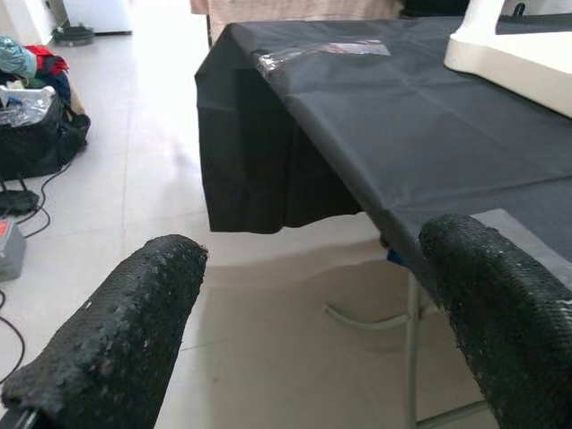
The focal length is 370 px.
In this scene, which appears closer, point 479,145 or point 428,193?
point 428,193

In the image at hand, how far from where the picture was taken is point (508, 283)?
0.230 ft

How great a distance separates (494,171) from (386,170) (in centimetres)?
7.7

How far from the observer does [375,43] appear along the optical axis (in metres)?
0.536

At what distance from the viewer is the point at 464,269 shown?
83 millimetres

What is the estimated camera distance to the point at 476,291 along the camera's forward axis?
0.078 metres

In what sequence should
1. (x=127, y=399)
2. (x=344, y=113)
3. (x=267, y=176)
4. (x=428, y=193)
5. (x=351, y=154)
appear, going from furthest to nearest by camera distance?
(x=267, y=176), (x=344, y=113), (x=351, y=154), (x=428, y=193), (x=127, y=399)

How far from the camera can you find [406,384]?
0.674 m

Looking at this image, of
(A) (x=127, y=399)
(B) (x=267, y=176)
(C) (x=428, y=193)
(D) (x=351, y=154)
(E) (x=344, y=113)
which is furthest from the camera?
(B) (x=267, y=176)

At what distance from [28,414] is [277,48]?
52.3cm

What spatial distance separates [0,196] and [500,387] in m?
1.755

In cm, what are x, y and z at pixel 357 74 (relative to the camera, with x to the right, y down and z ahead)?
(8.3, -16.1, 42.4)

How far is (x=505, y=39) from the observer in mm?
438

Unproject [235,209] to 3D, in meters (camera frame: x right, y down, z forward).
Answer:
(-0.118, -0.011, 0.891)

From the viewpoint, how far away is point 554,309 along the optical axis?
6.1cm

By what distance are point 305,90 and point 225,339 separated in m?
0.746

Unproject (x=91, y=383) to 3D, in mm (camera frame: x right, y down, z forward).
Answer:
(-31, 27, 60)

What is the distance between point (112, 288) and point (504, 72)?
0.458m

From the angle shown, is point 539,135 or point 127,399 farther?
point 539,135

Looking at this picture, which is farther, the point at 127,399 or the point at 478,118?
the point at 478,118

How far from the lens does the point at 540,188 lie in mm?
245

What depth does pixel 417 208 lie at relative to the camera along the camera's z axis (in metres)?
0.227

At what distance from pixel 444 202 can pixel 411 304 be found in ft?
1.451
